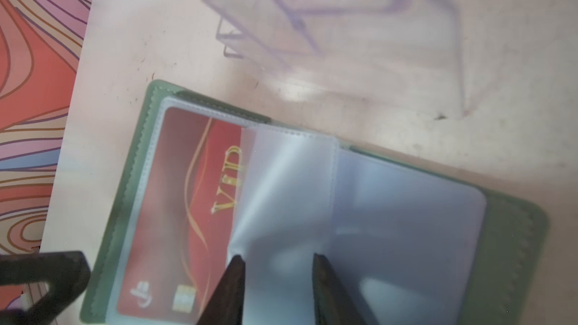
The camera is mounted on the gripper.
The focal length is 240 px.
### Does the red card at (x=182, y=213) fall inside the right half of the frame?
no

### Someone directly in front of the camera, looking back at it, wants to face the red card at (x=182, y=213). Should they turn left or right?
right

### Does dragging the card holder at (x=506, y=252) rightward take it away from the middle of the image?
yes

